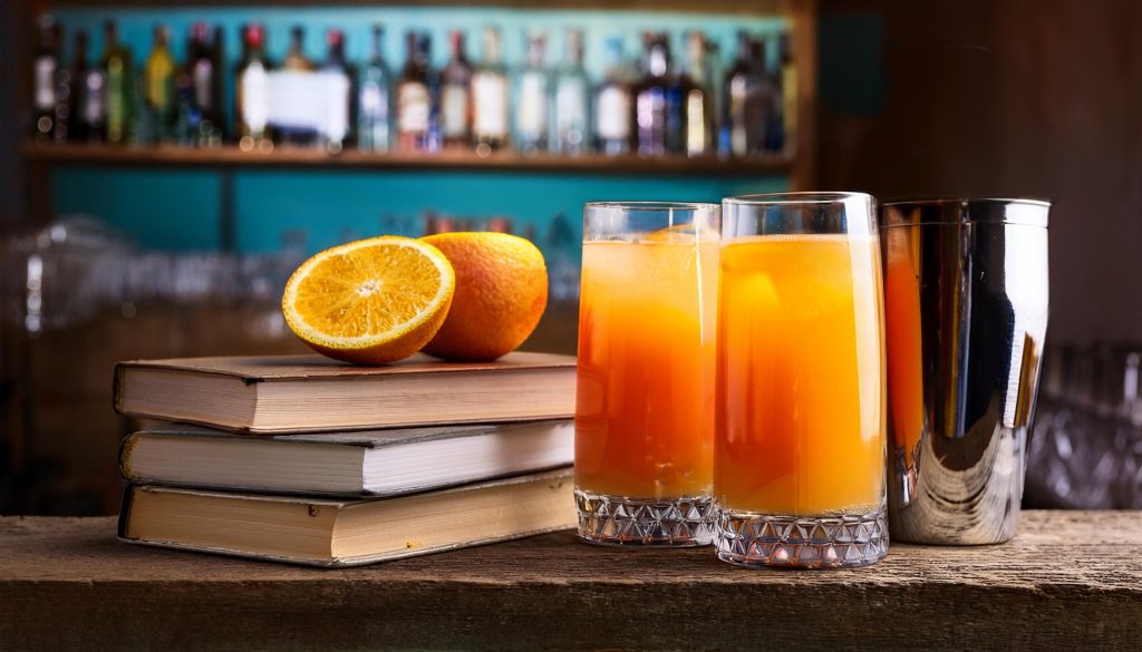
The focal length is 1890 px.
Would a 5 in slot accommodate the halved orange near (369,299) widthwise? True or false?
True.
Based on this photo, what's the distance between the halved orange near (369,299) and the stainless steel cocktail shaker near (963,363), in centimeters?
27.0 cm.
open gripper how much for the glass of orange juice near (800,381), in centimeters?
6.8 cm.
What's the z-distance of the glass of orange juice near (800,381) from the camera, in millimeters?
781 mm.
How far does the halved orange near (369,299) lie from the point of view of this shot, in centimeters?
87.1 cm.
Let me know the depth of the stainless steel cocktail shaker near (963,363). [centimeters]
82.2 cm.
